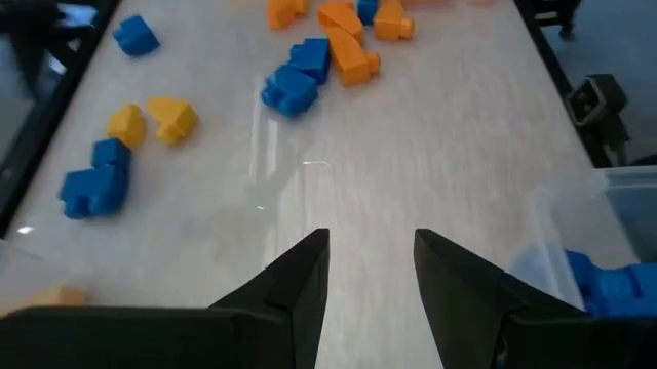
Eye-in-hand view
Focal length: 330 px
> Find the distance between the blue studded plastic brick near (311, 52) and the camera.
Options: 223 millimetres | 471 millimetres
471 millimetres
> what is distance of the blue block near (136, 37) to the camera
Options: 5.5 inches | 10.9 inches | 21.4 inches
21.4 inches
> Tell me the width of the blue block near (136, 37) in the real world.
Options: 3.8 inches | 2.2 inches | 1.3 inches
2.2 inches
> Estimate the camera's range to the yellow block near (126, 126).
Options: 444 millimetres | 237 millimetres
444 millimetres
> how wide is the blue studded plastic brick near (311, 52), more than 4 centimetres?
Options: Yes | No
Yes
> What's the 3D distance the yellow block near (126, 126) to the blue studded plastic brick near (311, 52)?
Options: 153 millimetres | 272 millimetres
272 millimetres
